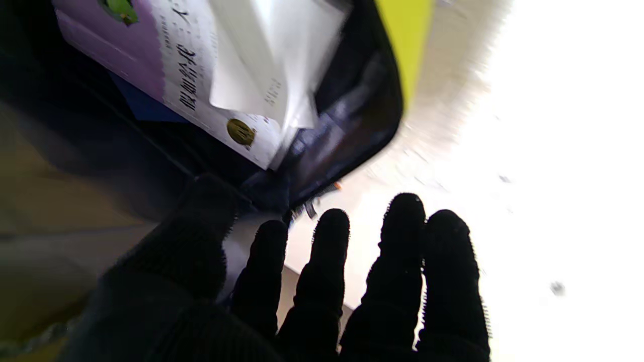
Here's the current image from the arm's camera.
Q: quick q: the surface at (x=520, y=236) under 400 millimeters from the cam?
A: yes
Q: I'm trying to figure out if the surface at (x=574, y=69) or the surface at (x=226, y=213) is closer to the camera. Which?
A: surface at (x=226, y=213)
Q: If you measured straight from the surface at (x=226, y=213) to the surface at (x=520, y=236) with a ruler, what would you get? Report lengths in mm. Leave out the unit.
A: 226
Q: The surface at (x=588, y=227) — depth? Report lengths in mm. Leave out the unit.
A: 176
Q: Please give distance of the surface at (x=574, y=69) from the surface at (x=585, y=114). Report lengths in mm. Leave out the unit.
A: 26
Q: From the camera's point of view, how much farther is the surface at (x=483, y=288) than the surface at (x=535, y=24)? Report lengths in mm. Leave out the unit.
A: 140
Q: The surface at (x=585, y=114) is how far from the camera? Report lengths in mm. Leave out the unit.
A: 140
